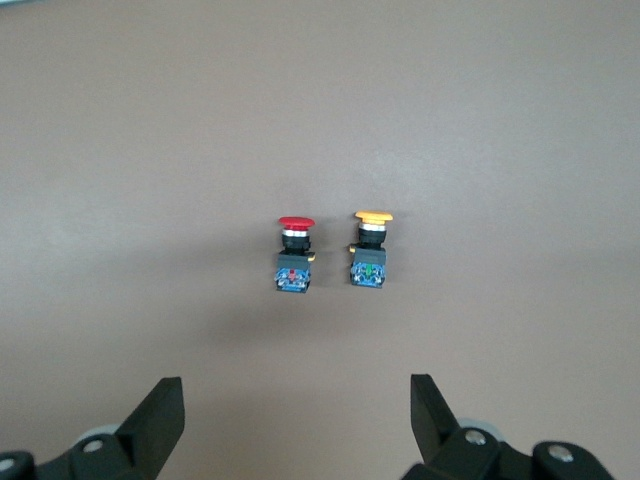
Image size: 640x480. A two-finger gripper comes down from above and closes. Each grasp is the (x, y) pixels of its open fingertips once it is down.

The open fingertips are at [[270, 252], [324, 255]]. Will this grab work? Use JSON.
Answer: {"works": true}

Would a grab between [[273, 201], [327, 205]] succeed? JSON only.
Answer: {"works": false, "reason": "misses"}

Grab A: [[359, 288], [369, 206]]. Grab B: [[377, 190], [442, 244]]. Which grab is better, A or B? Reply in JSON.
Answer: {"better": "A", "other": "slips"}

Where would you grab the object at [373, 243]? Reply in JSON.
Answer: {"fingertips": [[339, 245], [394, 250]]}

